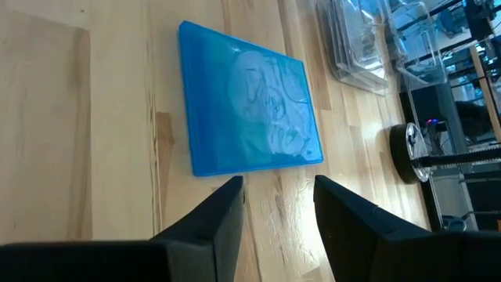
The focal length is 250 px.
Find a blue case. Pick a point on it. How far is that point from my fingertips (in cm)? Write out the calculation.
Where the fingertips would meet: at (277, 185), depth ≈ 10.9 cm
Blue case: at (253, 130), depth ≈ 25.2 cm
Forward = object depth - fingertip depth = 25.2 - 10.9 = 14.3 cm
Right of the fingertips ≈ -1.0 cm
Down from the fingertips ≈ -3.0 cm
Total distance = √(forward² + right² + down²) = √(14.3² + (-1.0)² + (-3.0)²) = 14.6 cm
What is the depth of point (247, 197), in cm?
23.9
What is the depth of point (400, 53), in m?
0.510
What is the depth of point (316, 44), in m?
0.401
